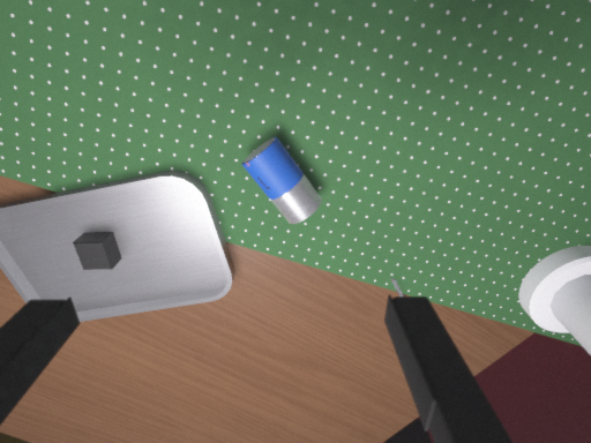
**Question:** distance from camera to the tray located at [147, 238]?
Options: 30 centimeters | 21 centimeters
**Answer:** 30 centimeters

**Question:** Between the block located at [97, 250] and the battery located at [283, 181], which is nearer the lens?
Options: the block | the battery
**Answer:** the battery

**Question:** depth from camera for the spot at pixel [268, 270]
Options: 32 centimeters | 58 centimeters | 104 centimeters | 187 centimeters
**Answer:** 32 centimeters

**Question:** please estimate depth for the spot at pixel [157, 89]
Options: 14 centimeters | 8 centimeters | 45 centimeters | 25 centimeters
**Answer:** 25 centimeters

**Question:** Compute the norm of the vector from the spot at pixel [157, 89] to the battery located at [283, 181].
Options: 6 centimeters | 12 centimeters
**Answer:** 12 centimeters

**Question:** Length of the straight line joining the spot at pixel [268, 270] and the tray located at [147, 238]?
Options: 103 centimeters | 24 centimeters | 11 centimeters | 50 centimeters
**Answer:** 11 centimeters

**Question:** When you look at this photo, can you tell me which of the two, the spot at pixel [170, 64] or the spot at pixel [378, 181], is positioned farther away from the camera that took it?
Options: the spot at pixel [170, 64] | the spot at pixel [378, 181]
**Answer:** the spot at pixel [378, 181]

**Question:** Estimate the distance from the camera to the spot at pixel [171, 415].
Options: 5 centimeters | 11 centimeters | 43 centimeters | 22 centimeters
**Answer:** 43 centimeters

